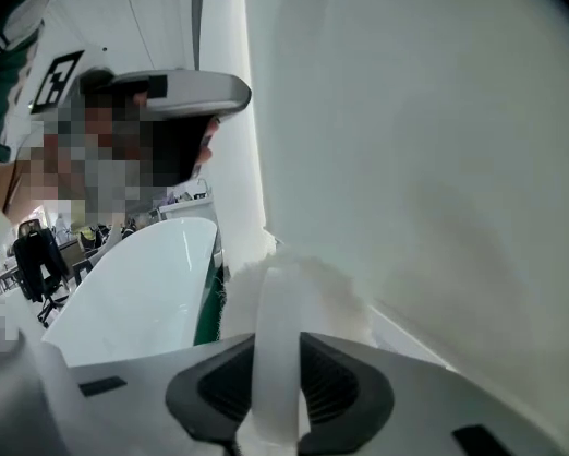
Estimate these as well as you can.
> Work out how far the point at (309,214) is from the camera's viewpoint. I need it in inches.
15.0
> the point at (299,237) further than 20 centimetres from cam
Yes.
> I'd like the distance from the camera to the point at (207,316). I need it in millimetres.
429
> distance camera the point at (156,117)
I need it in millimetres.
97
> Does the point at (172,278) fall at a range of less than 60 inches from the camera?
Yes.
